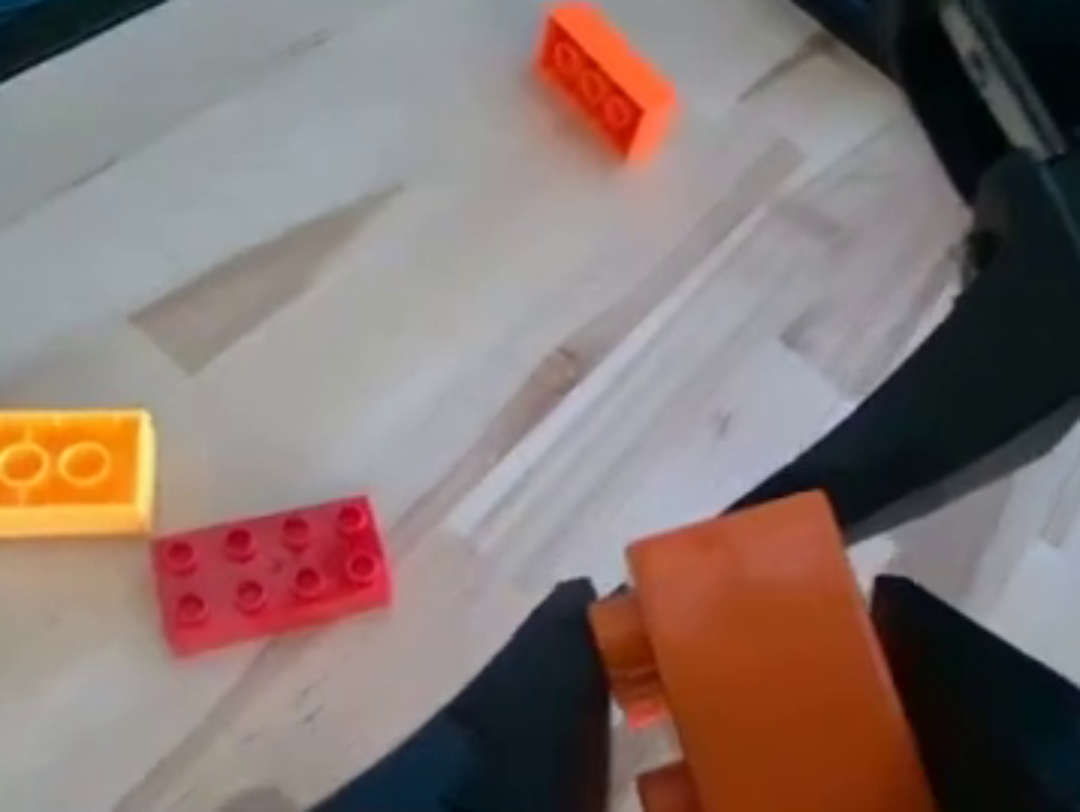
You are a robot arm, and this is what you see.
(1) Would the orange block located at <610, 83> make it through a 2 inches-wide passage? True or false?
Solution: True
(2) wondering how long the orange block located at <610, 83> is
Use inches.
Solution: Roughly 2.7 inches
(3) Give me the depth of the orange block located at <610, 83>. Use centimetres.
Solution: Roughly 40.0 centimetres
